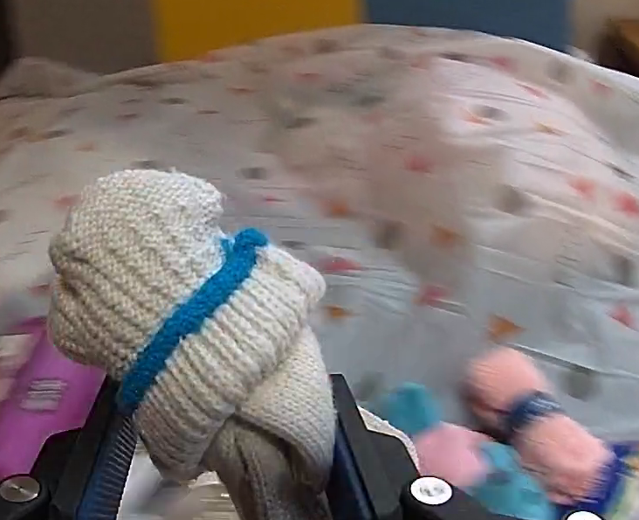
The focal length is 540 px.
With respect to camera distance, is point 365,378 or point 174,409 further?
point 365,378

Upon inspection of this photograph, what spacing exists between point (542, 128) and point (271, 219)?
327mm

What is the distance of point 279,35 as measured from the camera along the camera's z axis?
0.88 m

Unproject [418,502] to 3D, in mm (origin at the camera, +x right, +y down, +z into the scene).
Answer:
(16, 37, 76)

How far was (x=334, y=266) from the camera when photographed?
49.9cm

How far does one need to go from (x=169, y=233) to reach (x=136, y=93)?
849 mm

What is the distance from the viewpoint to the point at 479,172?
1.617ft

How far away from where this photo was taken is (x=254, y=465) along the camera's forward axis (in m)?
0.09

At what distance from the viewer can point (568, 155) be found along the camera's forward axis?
20.32 inches

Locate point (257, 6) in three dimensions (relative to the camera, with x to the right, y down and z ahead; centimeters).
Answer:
(-9.7, -44.5, 86.6)

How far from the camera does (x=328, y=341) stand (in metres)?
0.43

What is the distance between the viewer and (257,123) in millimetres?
776

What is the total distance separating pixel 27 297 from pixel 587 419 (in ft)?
1.70

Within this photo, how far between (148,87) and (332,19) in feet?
1.12

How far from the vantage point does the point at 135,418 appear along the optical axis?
87mm

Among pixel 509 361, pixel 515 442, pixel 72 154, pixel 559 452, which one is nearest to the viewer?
pixel 559 452

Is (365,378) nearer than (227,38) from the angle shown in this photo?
Yes

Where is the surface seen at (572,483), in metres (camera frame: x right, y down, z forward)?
(0.159, 0.134, 0.281)

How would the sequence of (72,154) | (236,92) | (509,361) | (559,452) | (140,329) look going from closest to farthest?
1. (140,329)
2. (559,452)
3. (509,361)
4. (72,154)
5. (236,92)

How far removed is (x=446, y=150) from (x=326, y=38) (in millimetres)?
413

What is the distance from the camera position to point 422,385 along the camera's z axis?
0.35 meters

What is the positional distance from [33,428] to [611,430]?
15.23 inches

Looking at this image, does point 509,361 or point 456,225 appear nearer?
point 509,361
